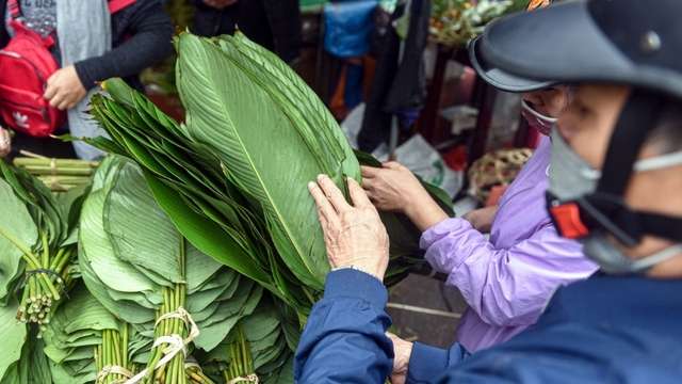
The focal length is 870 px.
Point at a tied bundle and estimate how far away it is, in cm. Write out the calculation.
Pixel: (57, 171)
Opposite edges: (12, 162), (91, 177)
Apparent size = √((91 - 12)² + (177 - 162)²) = 80 px
Physical size ≈ 15.7 cm
Distance = focal length × physical size / apparent size = 870 × 15.7 / 80 = 170.7 cm
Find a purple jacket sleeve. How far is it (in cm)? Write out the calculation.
Pixel: (503, 270)
Opposite edges: (426, 257), (586, 276)
Apparent size = √((586 - 426)² + (276 - 257)²) = 161 px
Physical size ≈ 25.0 cm
Distance = focal length × physical size / apparent size = 870 × 25.0 / 161 = 135.1 cm
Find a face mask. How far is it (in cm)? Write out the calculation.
Pixel: (569, 172)
Opposite edges: (552, 131), (581, 195)
Apparent size = √((581 - 552)² + (195 - 131)²) = 70 px
Physical size ≈ 8.1 cm
Distance = focal length × physical size / apparent size = 870 × 8.1 / 70 = 100.7 cm
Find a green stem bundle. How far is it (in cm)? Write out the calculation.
Pixel: (43, 282)
Opposite edges: (37, 336), (46, 236)
Apparent size = √((46 - 37)² + (336 - 236)²) = 100 px
Physical size ≈ 15.9 cm
Distance = focal length × physical size / apparent size = 870 × 15.9 / 100 = 138.3 cm
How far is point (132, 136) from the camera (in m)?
1.366
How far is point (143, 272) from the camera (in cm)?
137.3
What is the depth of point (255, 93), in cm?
137.9
